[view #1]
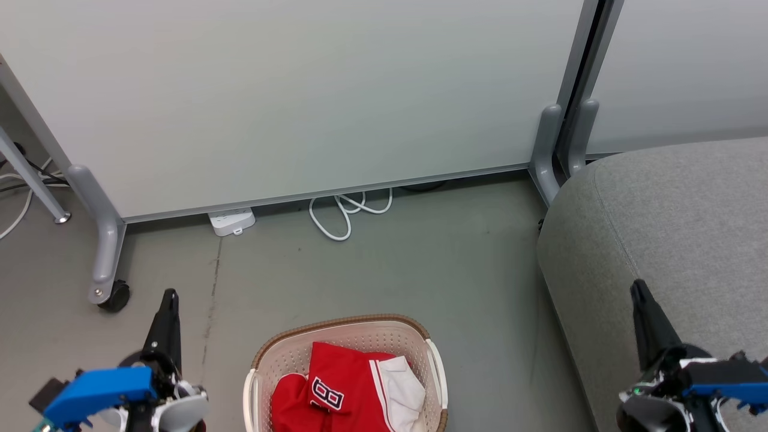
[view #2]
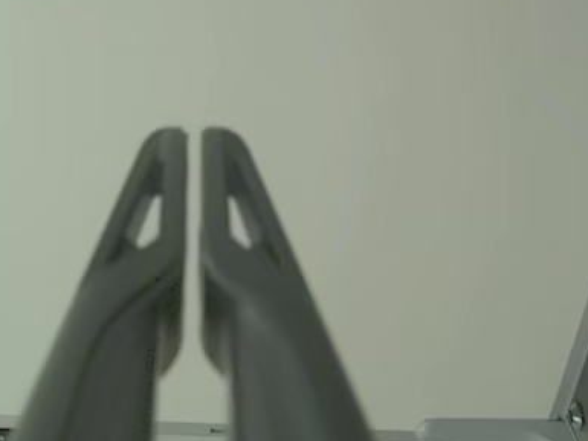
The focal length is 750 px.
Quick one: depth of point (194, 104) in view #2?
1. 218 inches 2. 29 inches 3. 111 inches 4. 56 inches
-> 2
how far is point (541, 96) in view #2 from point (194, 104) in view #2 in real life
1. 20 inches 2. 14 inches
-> 2
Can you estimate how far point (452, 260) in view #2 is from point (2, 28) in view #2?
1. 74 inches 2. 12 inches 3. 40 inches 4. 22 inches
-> 4
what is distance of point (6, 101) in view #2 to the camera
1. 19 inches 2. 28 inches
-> 2
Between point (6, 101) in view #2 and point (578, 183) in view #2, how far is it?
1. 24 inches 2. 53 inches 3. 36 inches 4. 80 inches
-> 1
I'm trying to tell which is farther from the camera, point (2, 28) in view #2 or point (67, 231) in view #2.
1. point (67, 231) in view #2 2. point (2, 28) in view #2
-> 1
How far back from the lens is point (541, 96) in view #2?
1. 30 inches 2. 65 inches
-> 1
